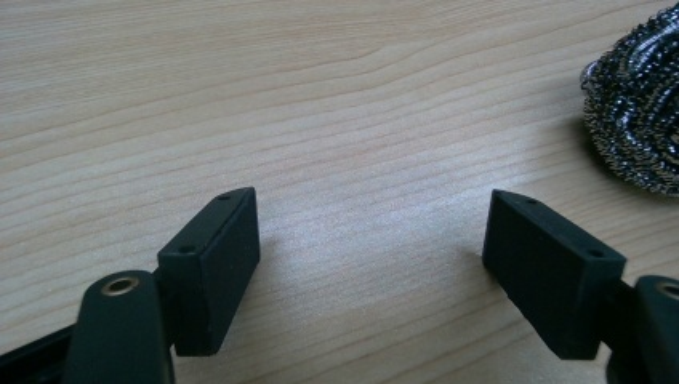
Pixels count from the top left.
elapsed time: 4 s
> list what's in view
steel scourer, wood-grain tabletop, two black gripper fingers
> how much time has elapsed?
4 seconds have elapsed.
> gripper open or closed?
open
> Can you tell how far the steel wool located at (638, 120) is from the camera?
10.2 cm.
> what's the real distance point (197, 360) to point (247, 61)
11.5 cm.
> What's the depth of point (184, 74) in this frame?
14.4 cm.
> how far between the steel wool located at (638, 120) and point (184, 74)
16.1 cm.
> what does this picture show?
A pair of black gripper fingers over a light wood-grain surface, with a shiny metal scouring pad partly in frame at the upper right.
